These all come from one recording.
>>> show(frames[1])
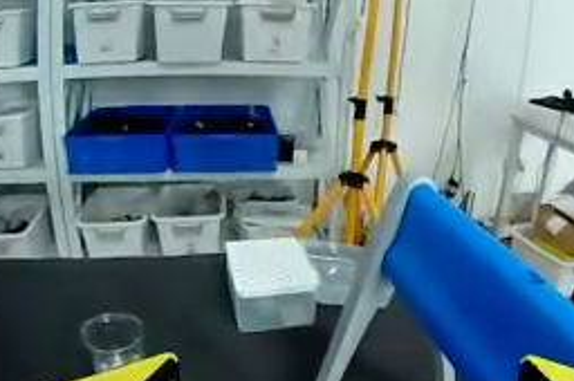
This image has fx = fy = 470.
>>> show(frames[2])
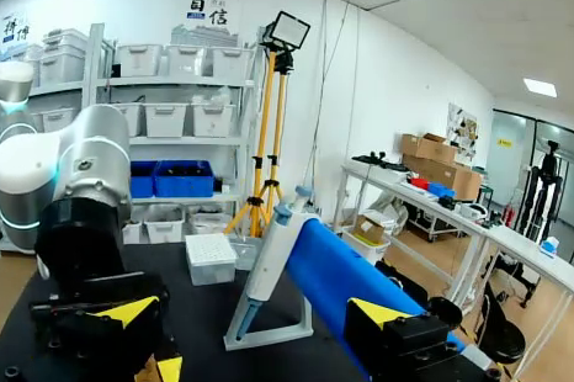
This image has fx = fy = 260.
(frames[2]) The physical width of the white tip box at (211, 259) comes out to 11 cm.
